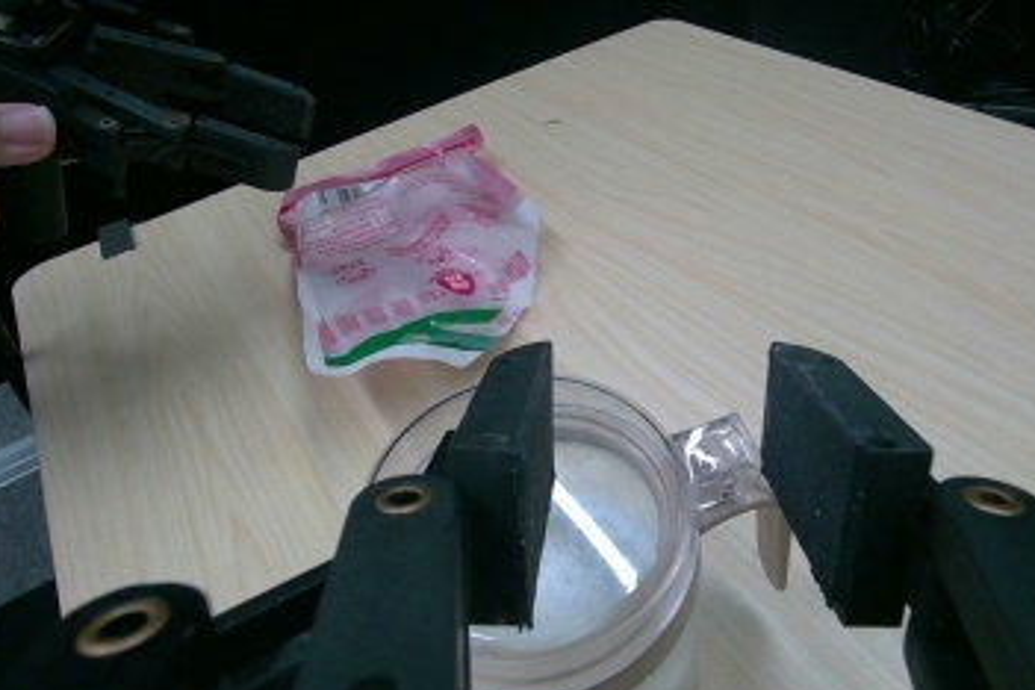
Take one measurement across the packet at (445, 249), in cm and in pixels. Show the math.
True size: about 13.1 cm
Edges: (299, 280), (538, 230)
Size in the image = sqrt((538 - 299)^2 + (280 - 230)^2) = 244 px
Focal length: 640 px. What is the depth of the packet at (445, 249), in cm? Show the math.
Distance = focal length * true size / size in the image = 640 * 13.1 / 244 = 34.4 cm
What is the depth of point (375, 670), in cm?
4.8
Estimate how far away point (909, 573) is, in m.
0.075
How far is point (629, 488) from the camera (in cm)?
16.9
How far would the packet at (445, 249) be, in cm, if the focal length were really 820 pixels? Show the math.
Distance = focal length * true size / size in the image = 820 * 13.1 / 244 = 44.0 cm
